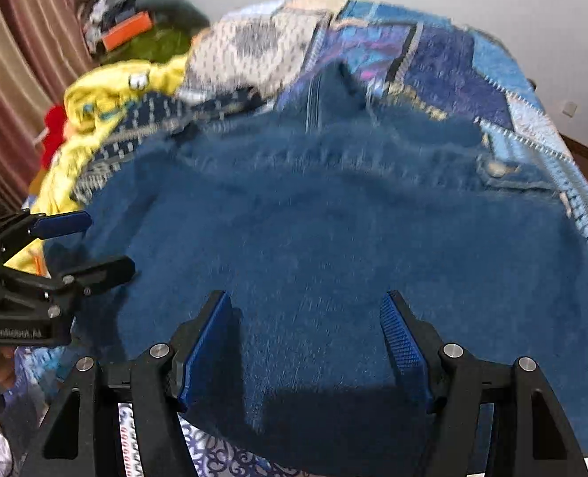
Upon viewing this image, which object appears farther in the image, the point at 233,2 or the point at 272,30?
the point at 233,2

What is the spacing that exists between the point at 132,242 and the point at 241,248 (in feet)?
0.312

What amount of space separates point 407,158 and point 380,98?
84 mm

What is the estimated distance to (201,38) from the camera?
450 millimetres

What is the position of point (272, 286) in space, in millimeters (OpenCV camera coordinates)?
(-12, 26, 147)

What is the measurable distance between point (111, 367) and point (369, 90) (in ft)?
0.931

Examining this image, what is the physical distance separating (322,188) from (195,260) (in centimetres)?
9.8

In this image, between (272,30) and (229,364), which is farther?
(272,30)

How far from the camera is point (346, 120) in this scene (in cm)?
22.1

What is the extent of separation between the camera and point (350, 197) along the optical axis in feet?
0.586

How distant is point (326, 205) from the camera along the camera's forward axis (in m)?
0.177

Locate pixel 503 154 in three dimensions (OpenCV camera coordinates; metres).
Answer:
(0.270, -0.106, 0.263)

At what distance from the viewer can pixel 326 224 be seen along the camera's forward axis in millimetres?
169

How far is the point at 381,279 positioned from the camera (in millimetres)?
142

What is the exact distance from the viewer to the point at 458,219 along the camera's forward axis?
0.159 m

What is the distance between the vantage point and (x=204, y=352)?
8.1 cm

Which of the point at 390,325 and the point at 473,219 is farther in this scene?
the point at 473,219

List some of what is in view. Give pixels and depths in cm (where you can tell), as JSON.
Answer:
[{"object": "waist button", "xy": [497, 167], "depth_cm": 17.5}, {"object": "striped curtain", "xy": [10, 59]}]
